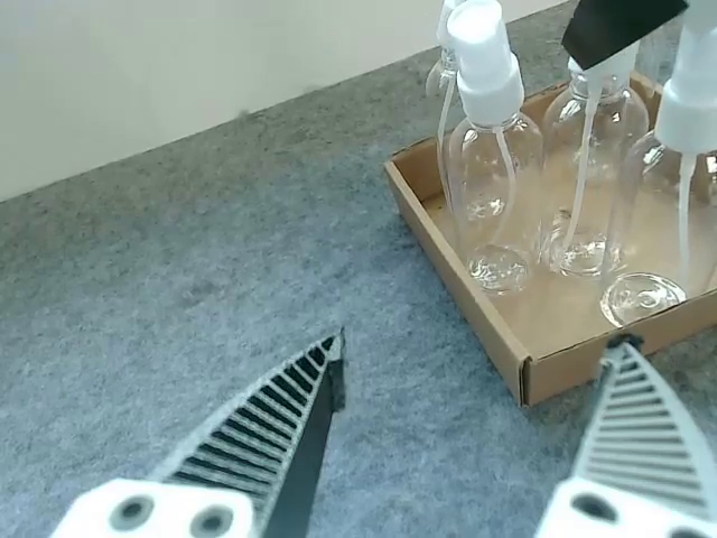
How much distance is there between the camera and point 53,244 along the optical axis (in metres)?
0.393

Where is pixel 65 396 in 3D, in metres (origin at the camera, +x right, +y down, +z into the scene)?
(-0.168, 0.073, 0.291)

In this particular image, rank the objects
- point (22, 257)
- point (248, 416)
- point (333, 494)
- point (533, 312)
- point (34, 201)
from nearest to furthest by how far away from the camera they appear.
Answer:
point (248, 416) < point (333, 494) < point (533, 312) < point (22, 257) < point (34, 201)

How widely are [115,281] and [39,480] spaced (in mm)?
133

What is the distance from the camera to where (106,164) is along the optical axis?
454 mm

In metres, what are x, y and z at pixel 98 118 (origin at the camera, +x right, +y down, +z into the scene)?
(-0.220, -0.128, 0.430)

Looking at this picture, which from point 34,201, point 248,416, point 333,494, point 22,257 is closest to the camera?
point 248,416

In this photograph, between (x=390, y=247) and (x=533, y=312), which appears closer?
(x=533, y=312)

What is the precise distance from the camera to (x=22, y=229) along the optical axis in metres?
0.419

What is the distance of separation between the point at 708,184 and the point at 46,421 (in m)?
0.334

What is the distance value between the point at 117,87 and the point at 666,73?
41.4 cm

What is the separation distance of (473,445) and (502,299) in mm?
77

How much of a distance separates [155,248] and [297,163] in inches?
4.76

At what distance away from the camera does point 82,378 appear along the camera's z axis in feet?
0.975

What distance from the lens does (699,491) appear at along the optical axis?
0.074 metres

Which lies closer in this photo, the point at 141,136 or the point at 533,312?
the point at 533,312

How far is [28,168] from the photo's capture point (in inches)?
17.49

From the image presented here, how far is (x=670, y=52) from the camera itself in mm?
359

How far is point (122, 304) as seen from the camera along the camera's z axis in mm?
330

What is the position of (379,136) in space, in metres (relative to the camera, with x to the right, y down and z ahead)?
(0.016, -0.101, 0.383)

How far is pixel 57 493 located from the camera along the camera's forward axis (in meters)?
0.252

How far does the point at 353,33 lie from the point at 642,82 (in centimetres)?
23.6

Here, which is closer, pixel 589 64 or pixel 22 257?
pixel 589 64
